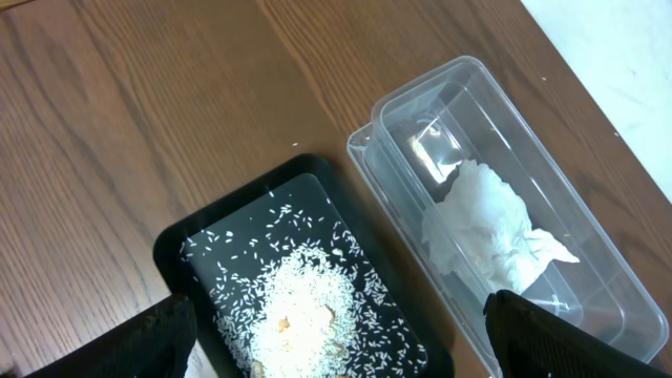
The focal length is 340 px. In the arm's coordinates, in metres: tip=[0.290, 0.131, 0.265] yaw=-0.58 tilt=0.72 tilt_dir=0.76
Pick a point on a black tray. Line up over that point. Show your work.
Black tray: at (305, 179)
Where the gripper would land: (286, 281)
Offset right in the picture ≈ 0.016 m
Offset up in the picture ≈ 0.114 m
Picture right, in the arm's axes = (cos(yaw), sin(yaw)) = (cos(-0.58), sin(-0.58)) = (0.836, -0.548)
Picture up, in the arm's axes = (-sin(yaw), cos(yaw)) = (0.548, 0.836)
Move = offset right · picture right + offset up · picture up = 0.016 · (0.836, -0.548) + 0.114 · (0.548, 0.836) = (0.076, 0.087) m
Target = tip + move = (0.290, 0.131) + (0.076, 0.087) = (0.366, 0.218) m
Length of the move = √(0.076² + 0.087²) = 0.116 m
Lined up before moving (within 0.02 m)? 0.116 ≥ 0.02, so no
